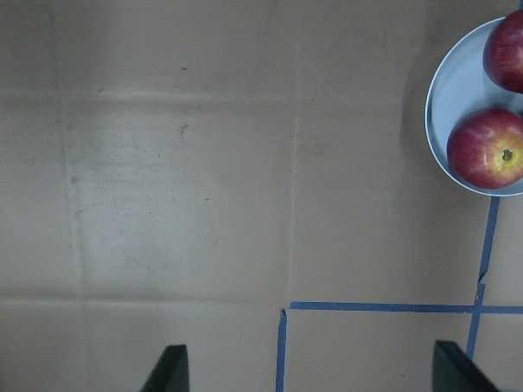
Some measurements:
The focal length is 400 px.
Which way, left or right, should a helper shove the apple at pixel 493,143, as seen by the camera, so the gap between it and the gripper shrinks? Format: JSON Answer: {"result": "left"}
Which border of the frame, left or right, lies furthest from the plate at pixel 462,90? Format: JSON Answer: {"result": "left"}
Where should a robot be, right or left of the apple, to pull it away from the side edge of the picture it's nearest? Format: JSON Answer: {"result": "left"}
